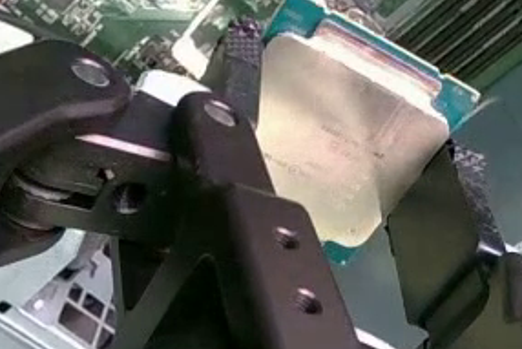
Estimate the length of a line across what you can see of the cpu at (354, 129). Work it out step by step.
True span ≈ 4.2 cm
Endpoints: (261, 54), (415, 178)
Span in pixels = √((415 - 261)² + (178 - 54)²) = 198 px
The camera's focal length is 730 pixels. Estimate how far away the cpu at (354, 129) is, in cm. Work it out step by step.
Distance = focal length · true span / span in pixels = 730 · 4.2 / 198 = 15.5 cm
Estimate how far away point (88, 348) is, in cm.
32.2
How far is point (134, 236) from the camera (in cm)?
10.8
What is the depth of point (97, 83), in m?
0.104
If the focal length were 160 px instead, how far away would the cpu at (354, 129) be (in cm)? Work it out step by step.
Distance = focal length · true span / span in pixels = 160 · 4.2 / 198 = 3.4 cm
